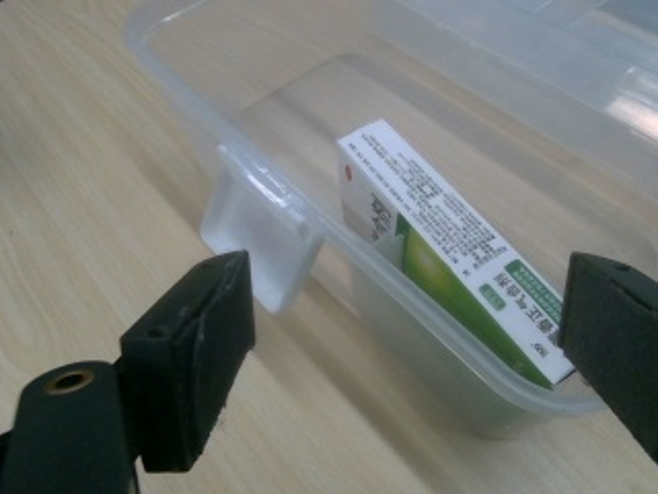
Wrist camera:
the white-and-green box at (451, 252) ↔ the point at (496, 301) distance	26 millimeters
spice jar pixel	Spice jar not found
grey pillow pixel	No grey pillow in this image
camera range to the point at (603, 46)	362 millimeters
deeper object, the point at (274, 151) vs the point at (346, 25)	The point at (346, 25)
